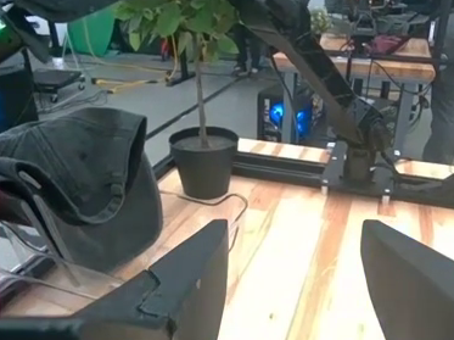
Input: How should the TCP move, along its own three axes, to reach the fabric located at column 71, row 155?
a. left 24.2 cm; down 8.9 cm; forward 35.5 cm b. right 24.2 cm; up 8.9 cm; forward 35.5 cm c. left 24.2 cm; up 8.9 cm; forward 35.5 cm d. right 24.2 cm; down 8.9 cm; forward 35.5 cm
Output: a
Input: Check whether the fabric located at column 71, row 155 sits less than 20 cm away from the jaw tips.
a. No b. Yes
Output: a
